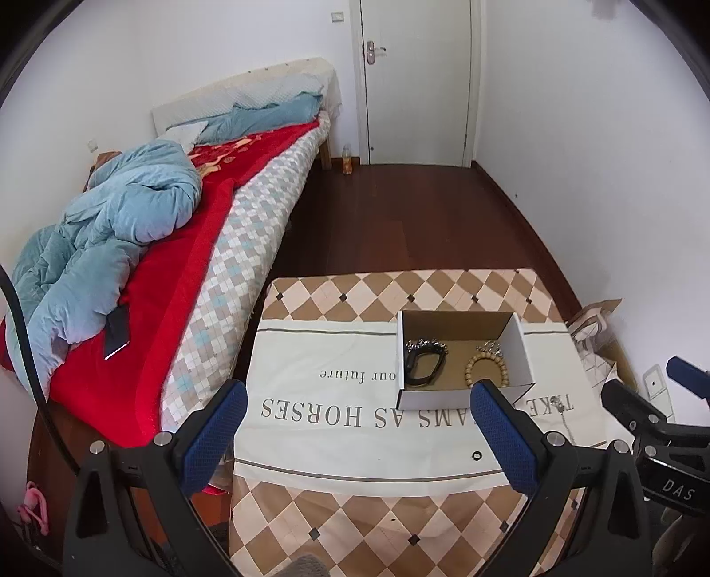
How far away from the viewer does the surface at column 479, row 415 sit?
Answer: Approximately 4 inches.
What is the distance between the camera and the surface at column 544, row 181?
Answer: 42 inches, roughly.
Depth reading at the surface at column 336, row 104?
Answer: I'd estimate 64 inches.
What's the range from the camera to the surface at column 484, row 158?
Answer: That's 69 inches.
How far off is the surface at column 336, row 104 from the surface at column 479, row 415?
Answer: Estimated: 85 inches.
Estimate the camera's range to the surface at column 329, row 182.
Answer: About 72 inches.
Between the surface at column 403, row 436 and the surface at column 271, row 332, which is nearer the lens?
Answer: The surface at column 403, row 436, I think.
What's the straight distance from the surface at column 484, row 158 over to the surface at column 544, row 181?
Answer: Somewhere around 33 inches.
